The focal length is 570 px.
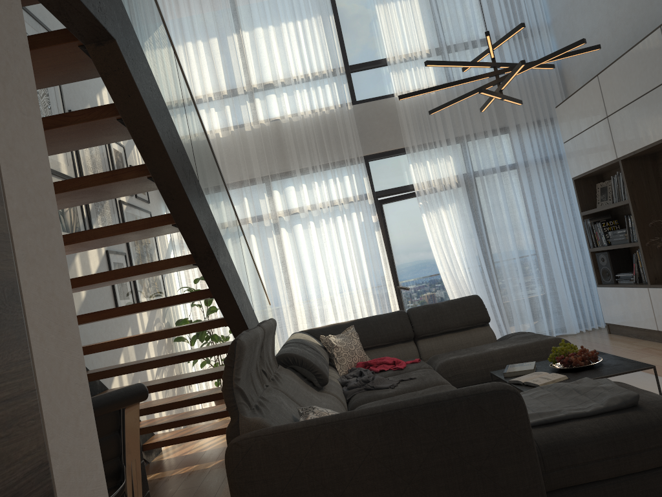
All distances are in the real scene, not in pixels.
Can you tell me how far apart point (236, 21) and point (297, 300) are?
3300 millimetres

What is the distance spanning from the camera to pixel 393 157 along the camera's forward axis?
6.82 m

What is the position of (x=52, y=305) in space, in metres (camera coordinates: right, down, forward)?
(-0.36, 0.07, 0.74)

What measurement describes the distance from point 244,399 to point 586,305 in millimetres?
5289

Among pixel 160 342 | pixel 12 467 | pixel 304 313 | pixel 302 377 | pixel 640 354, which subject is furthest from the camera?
pixel 304 313

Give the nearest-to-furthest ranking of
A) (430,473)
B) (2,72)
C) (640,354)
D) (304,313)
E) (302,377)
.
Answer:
1. (2,72)
2. (430,473)
3. (302,377)
4. (640,354)
5. (304,313)

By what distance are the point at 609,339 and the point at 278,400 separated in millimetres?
4446

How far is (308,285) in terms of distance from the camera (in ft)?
21.4

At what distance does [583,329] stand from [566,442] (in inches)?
186

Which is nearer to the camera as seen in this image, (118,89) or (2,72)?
(2,72)

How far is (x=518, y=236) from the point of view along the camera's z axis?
6.49 meters

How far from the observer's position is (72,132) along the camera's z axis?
216 centimetres

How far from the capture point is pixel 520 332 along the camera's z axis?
4780mm

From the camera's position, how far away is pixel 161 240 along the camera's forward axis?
6.24m

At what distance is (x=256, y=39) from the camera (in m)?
6.73

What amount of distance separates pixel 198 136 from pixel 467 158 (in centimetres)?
404

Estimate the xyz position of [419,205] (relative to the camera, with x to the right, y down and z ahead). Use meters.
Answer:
(1.00, -0.49, 6.50)

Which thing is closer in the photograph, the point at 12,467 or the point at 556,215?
the point at 12,467

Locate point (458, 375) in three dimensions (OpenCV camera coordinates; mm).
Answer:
(885, 885, 3993)

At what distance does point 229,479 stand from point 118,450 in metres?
0.87

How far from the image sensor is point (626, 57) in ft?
15.5

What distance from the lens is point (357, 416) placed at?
1983 mm

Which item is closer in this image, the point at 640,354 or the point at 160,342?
the point at 640,354
